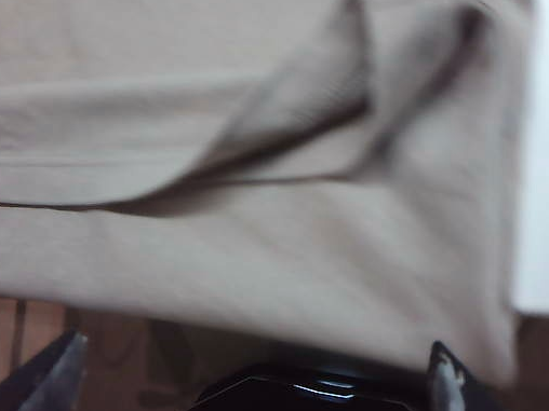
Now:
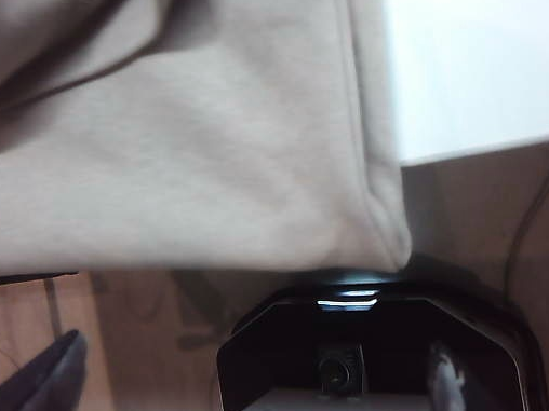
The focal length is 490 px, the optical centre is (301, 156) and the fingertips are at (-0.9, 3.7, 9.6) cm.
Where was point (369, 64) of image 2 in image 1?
[511, 237]
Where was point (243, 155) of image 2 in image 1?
[392, 274]
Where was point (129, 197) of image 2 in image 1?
[282, 282]
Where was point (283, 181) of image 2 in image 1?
[424, 301]
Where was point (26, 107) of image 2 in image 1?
[203, 189]
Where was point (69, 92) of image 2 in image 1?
[246, 188]
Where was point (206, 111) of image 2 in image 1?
[367, 234]
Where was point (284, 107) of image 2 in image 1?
[437, 248]
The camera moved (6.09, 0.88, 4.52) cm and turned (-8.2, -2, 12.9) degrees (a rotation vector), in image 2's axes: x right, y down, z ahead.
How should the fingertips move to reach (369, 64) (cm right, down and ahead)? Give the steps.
Match in image 1: (511, 237)
Lens distortion: small
Corrected for the turn = (511, 237) rotated by (8.2, 2, -12.9) degrees = (535, 116)
Shift in x = 535 - 369 = 166 px
Pixels from centre = 535 - 301 = 234 px
Depth = (focal length * move right - pixels from centre * move ahead) / shift = (490 * 6.09 - 234 * 4.52) / 166 = (2984.1 - 1057.68) / 166 = 1926.42 / 166 = 11.6 cm
Right of the camera = (x - centre x) * depth / focal length = (369 - 301) * 11.6 / 490 = 1.6 cm
Down from the camera = (y - centre y) * depth / focal length = (64 - 156) * 11.6 / 490 = -2.2 cm
Offset = (right, down, depth) - fingertips = (1.6, -2.2, 11.6) - (-0.9, 3.7, 9.6) = (2.5, -5.9, 2.0) cm
Between the fingers? no
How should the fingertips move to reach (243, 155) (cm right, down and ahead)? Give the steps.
Match in image 1: (392, 274)
Lens distortion: small
Corrected for the turn = (392, 274) rotated by (8.2, 2, -12.9) degrees = (424, 178)
Shift in x = 424 - 243 = 181 px
Pixels from centre = 424 - 301 = 123 px
Depth = (focal length * move right - pixels from centre * move ahead) / shift = (490 * 6.09 - 123 * 4.52) / 181 = (2984.1 - 555.96) / 181 = 2428.14 / 181 = 13.4 cm
Right of the camera = (x - centre x) * depth / focal length = (243 - 301) * 13.4 / 490 = -1.6 cm
Down from the camera = (y - centre y) * depth / focal length = (155 - 156) * 13.4 / 490 = 0.0 cm
Offset = (right, down, depth) - fingertips = (-1.6, 0.0, 13.4) - (-0.9, 3.7, 9.6) = (-0.7, -3.7, 3.8) cm
Between the fingers? no
